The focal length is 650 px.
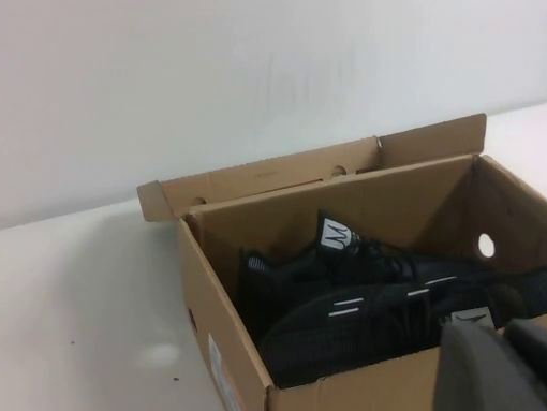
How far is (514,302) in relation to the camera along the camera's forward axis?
51.3 centimetres

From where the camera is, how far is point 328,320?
0.51 metres

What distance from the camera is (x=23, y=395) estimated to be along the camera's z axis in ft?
1.78

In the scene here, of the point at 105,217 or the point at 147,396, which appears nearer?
the point at 147,396

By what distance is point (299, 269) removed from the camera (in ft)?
1.83

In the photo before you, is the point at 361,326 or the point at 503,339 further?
the point at 361,326

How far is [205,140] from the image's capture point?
80.5cm

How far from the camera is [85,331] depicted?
1.996 ft

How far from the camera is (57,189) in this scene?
751 mm

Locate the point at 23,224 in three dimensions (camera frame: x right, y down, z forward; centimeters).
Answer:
(-29.3, 2.3, 75.4)

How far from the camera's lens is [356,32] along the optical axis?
32.12 inches

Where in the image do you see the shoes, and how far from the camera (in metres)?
(355, 324), 0.508 metres

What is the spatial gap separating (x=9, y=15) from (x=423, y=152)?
45.1 centimetres

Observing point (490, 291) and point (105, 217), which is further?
point (105, 217)

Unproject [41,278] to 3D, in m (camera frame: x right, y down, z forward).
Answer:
(-0.242, 0.076, 0.669)

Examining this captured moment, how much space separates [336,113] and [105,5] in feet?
1.12

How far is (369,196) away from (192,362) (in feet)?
0.74

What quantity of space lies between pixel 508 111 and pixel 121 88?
60.8 cm
